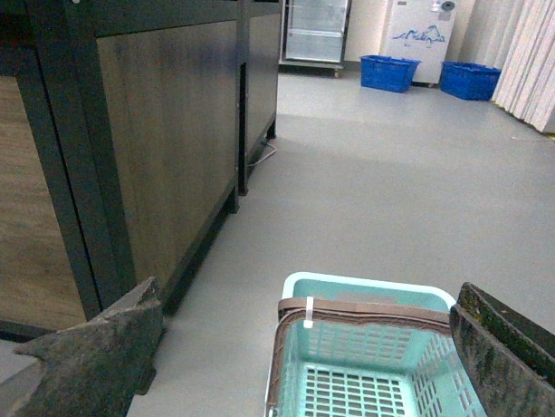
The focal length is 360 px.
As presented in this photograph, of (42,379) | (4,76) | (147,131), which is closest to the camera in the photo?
(42,379)

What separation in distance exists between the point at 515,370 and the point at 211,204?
2.918 feet

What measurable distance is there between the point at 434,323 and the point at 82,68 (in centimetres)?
50.6

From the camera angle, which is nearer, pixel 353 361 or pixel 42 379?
pixel 42 379

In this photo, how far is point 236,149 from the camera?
44.79 inches

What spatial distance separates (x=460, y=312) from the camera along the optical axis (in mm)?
93

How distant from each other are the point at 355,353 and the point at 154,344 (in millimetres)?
672

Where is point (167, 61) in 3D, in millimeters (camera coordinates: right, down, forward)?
(-180, -242, 596)

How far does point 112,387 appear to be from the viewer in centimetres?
7.5

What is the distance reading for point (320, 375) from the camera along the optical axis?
27.22 inches

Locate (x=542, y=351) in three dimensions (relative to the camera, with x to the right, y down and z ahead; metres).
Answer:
(0.052, 0.028, 0.070)

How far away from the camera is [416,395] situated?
2.130 ft

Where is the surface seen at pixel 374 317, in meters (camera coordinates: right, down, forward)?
(0.123, 0.139, 0.457)

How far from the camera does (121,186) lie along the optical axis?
49.7 cm

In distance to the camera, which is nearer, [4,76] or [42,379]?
[42,379]

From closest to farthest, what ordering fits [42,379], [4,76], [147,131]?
1. [42,379]
2. [4,76]
3. [147,131]

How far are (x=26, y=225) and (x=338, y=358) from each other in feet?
1.920

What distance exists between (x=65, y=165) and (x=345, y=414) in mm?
590

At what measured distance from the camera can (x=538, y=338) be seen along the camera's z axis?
0.073 metres

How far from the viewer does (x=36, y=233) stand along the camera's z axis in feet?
1.694

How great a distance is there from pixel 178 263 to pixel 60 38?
1.595 ft

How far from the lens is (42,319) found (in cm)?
61.4

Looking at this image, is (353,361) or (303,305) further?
(353,361)
